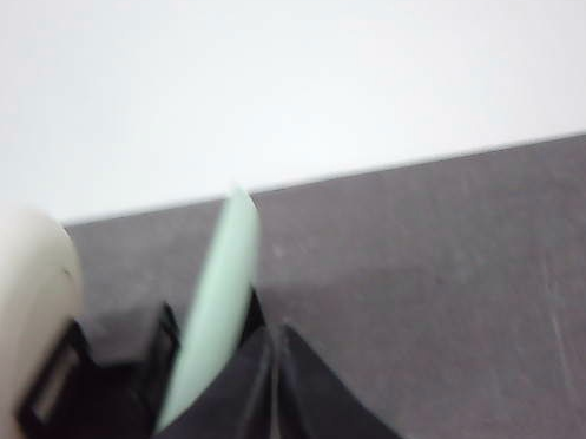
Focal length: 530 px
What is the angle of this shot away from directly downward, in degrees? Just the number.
62
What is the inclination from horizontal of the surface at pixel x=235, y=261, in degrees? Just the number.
75
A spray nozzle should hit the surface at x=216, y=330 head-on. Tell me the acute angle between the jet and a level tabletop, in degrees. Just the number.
5
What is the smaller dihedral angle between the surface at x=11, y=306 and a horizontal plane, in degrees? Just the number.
82
